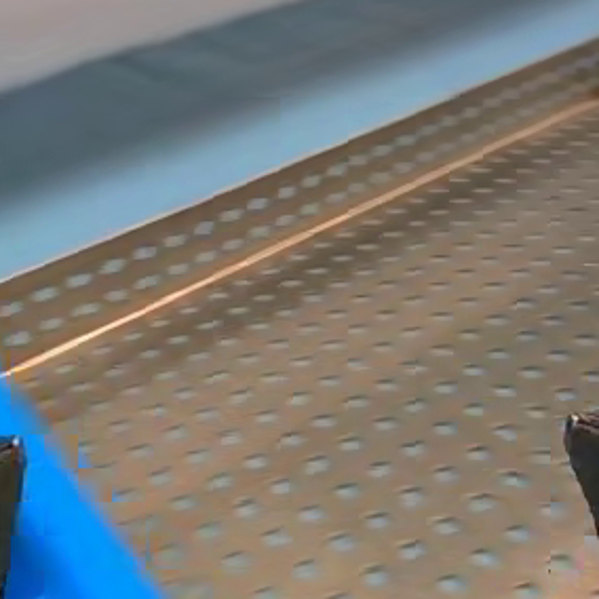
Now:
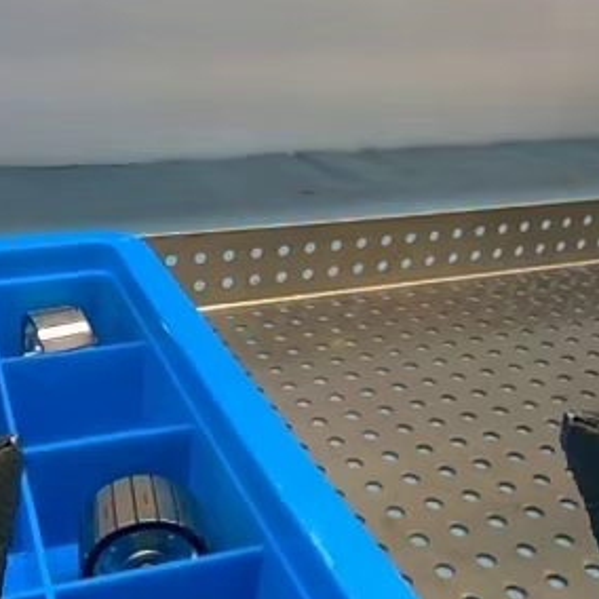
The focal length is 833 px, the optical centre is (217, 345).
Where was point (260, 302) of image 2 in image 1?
[128, 315]
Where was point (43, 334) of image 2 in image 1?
out of view
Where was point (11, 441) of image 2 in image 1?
on the gripper
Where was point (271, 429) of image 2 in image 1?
out of view
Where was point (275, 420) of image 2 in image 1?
out of view
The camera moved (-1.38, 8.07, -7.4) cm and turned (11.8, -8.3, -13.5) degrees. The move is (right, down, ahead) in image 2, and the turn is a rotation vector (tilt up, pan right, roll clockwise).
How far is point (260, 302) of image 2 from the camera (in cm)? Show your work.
Match in image 1: (128, 315)
Lens distortion: small
With the camera's turn undone = (128, 315) rotated by (-11.8, 8.3, 13.5) degrees = (237, 480)
Parallax in y = 480 − 302 = 178 px
Pixels from centre = 480 − 345 = 135 px
Depth = (focal length × move down − pixels from centre × move ahead) ÷ parallax = (833 × 8.07 − 135 × (-7.4)) ÷ 178 = (6722.31 − (-999)) ÷ 178 = 7721.31 ÷ 178 = 43.4 cm
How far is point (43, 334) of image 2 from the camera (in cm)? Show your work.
Match in image 1: out of view, so can't triangulate
Depth ≈ 29.8 cm
